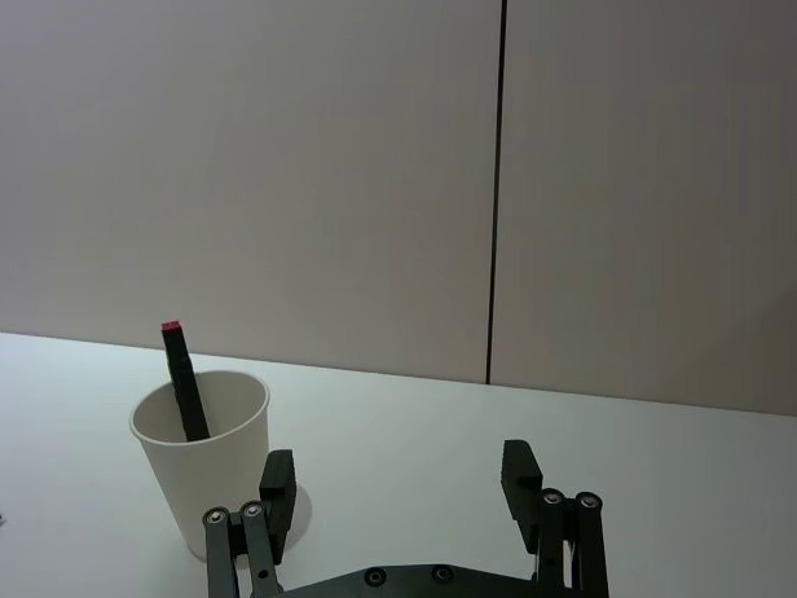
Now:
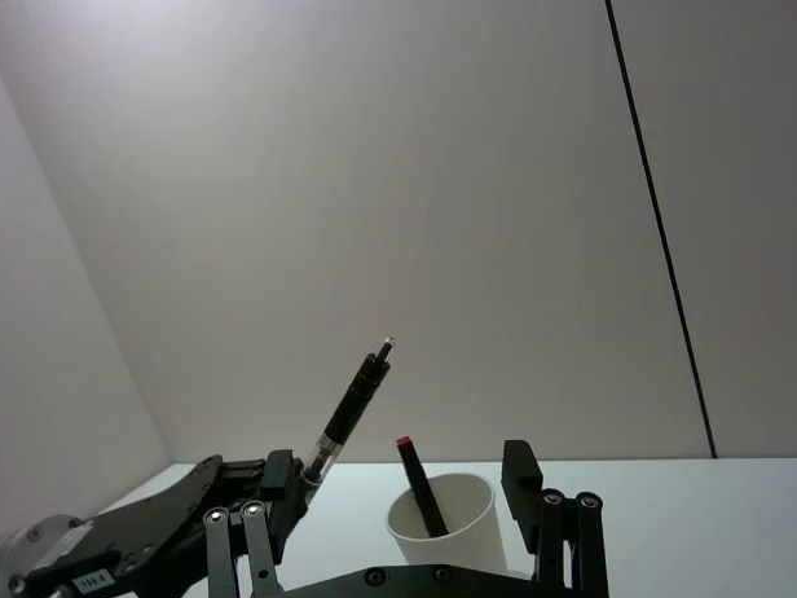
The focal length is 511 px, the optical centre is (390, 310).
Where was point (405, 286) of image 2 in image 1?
[212, 149]
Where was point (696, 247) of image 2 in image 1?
[523, 179]
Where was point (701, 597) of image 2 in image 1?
[449, 507]
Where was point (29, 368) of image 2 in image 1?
out of view
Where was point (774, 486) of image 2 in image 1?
[528, 411]
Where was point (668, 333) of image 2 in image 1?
[477, 259]
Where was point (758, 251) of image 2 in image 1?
[574, 196]
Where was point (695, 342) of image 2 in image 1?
[498, 272]
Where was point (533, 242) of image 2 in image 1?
[368, 132]
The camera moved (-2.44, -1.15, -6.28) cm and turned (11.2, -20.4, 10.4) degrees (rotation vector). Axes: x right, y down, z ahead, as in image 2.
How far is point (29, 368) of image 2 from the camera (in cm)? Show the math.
In image 1: out of view, so can't triangulate
Depth by eye: about 74.9 cm
